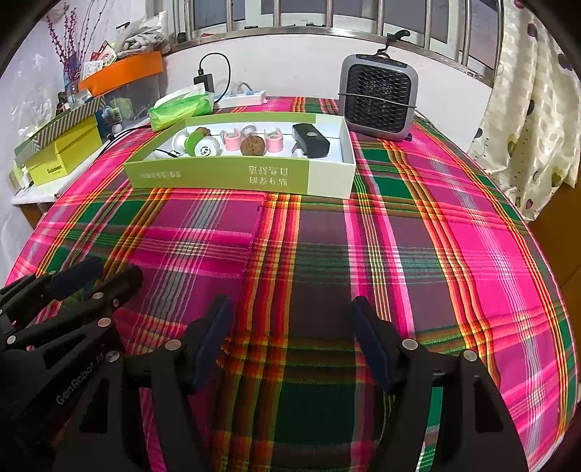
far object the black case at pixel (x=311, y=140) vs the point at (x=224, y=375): black case at pixel (x=311, y=140)
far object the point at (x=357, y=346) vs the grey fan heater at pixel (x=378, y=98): grey fan heater at pixel (x=378, y=98)
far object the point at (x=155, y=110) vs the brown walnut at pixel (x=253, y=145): point at (x=155, y=110)
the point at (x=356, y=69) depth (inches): 9.3
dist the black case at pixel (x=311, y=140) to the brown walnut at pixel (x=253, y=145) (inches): 2.5
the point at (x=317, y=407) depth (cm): 8.5
